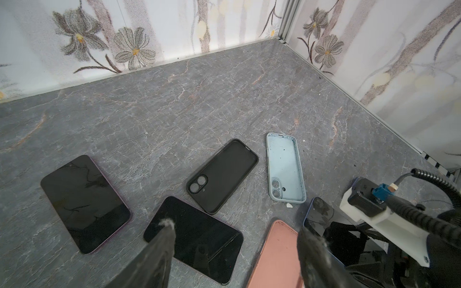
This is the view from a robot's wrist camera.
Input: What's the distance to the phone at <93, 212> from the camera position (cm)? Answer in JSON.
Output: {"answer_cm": 24.8}
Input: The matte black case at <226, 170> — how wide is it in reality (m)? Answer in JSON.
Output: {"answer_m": 0.075}
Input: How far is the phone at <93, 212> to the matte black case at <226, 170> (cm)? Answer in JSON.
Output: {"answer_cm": 22.1}
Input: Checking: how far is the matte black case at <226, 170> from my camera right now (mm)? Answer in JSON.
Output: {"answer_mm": 328}
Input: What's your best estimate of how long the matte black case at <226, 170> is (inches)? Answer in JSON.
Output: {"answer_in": 5.9}
